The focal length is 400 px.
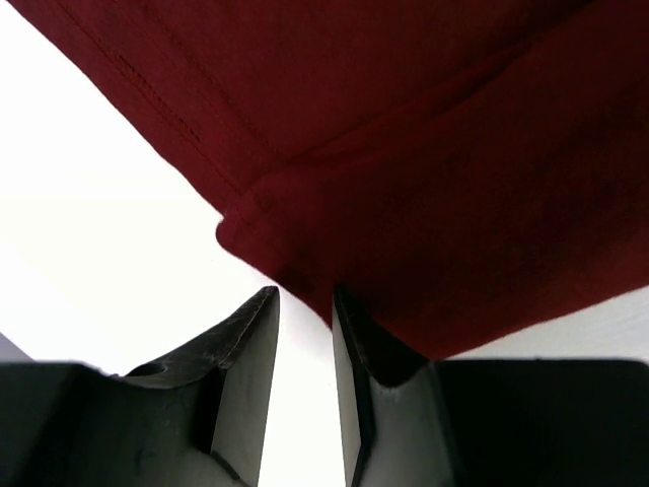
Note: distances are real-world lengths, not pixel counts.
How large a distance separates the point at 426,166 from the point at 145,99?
0.10 meters

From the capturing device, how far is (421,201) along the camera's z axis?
0.402 ft

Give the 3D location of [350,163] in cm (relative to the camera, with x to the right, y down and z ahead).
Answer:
(0.9, -2.6, 12.1)

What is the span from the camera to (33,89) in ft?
0.50

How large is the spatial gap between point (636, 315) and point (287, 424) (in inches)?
6.68

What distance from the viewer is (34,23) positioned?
0.13 meters

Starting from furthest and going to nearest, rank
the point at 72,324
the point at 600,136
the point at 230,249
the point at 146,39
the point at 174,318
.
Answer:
the point at 72,324
the point at 174,318
the point at 230,249
the point at 146,39
the point at 600,136

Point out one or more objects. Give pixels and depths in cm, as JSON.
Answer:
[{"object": "maroon t-shirt", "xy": [457, 152], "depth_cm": 11.1}]

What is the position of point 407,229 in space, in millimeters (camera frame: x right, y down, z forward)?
(28, -7, 128)

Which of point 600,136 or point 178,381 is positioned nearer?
point 178,381

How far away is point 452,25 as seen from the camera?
0.315 feet

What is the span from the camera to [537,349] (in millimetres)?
135

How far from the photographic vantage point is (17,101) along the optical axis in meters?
0.16

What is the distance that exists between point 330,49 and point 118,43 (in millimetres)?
72

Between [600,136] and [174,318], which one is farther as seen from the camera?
[174,318]

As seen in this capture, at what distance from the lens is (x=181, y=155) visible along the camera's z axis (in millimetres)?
142

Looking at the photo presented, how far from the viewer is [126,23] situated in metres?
0.12

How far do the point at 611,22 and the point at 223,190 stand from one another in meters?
0.12
